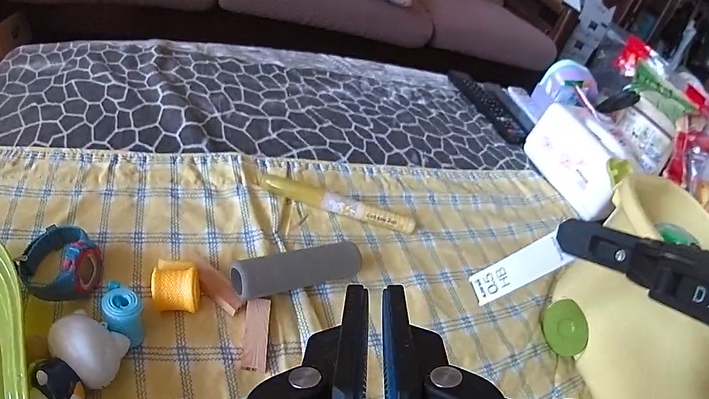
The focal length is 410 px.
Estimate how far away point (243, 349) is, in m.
0.235
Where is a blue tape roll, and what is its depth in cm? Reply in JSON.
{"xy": [123, 311], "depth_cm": 19.7}
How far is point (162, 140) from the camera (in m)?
0.352
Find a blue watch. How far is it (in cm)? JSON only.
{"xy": [64, 263], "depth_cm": 19.9}
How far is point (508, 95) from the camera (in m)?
0.754
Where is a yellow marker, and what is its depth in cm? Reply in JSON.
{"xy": [340, 204], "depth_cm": 35.7}
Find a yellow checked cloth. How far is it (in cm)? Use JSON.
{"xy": [410, 243], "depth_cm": 37.3}
